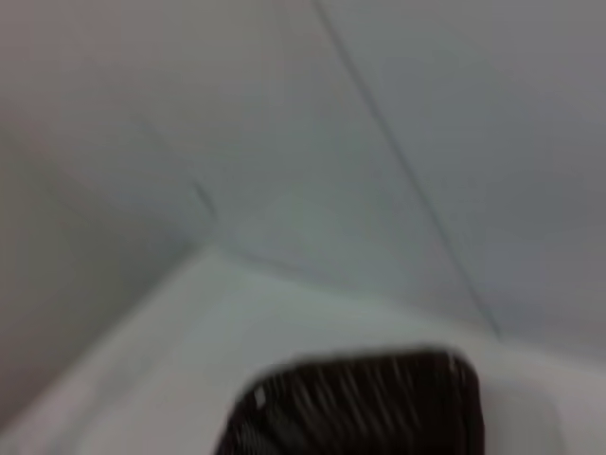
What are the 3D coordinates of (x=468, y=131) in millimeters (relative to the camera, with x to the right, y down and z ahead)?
(100, -62, 364)

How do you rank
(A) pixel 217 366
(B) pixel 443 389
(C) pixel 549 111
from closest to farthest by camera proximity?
(C) pixel 549 111 → (B) pixel 443 389 → (A) pixel 217 366

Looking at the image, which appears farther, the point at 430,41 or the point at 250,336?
the point at 250,336

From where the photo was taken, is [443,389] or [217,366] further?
[217,366]

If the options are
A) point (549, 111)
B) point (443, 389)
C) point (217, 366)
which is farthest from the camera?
point (217, 366)

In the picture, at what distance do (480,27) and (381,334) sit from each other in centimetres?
35.0

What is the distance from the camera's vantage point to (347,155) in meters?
0.46

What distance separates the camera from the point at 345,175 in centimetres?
48.5

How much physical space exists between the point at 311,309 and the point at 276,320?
0.149 feet

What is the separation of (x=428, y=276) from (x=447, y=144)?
170 mm

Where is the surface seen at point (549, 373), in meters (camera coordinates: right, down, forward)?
(0.199, 0.120, 0.480)

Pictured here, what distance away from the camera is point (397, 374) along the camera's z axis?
46.5cm

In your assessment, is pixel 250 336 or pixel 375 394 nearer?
pixel 375 394

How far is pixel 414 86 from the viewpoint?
0.36 meters

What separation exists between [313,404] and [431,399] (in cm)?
9.9

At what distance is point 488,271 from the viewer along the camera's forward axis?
46.0cm

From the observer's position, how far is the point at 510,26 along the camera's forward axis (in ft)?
0.97

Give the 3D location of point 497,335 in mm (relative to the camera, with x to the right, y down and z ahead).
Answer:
(170, 96, 523)

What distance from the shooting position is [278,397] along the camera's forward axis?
19.30 inches

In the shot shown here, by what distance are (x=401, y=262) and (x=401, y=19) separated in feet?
0.82

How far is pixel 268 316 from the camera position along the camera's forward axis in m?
0.69

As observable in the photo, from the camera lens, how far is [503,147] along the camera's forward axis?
0.35 m

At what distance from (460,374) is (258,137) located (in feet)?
0.88
